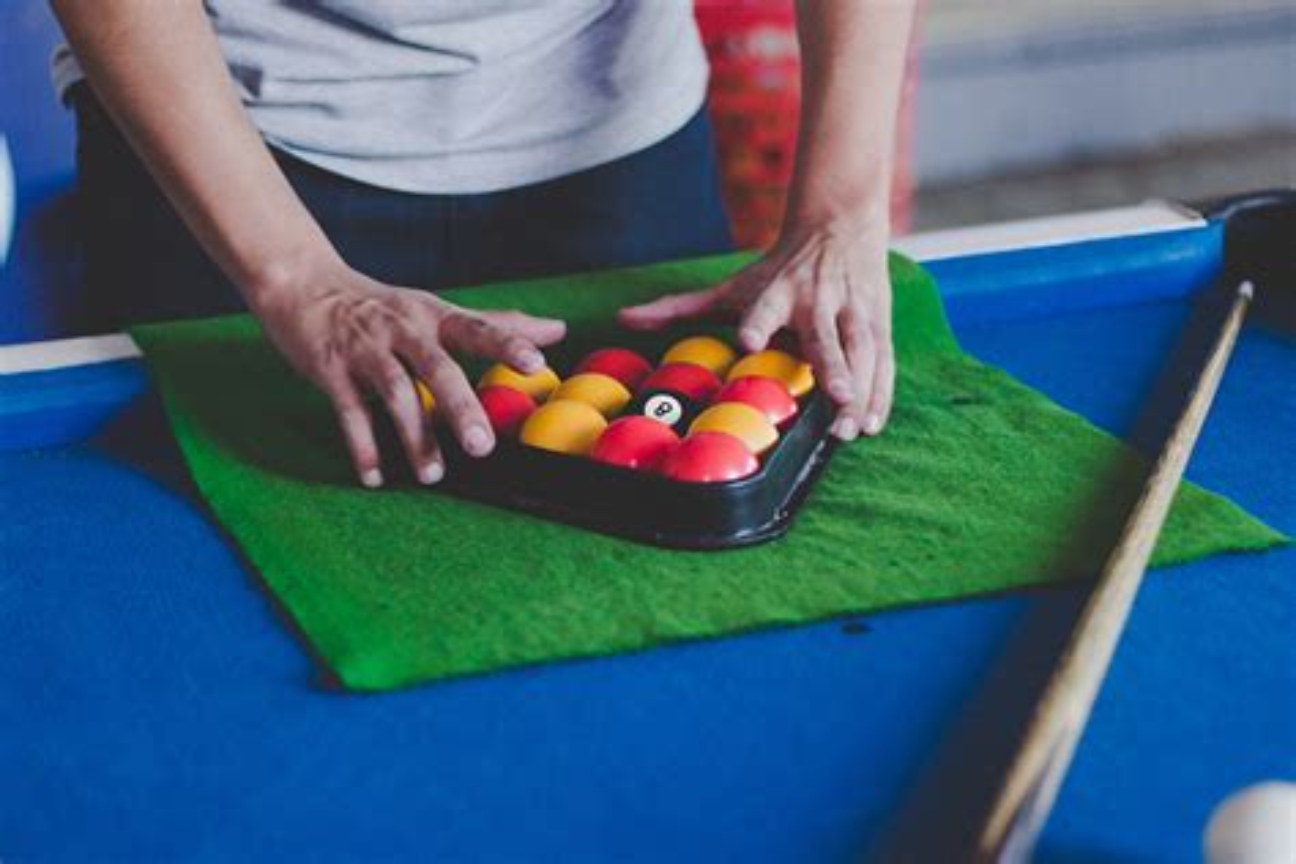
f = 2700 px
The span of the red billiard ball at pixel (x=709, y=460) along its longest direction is 0.05 m.
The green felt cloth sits 1.39 m from the camera.
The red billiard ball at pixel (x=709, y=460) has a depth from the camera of 1.46 m.
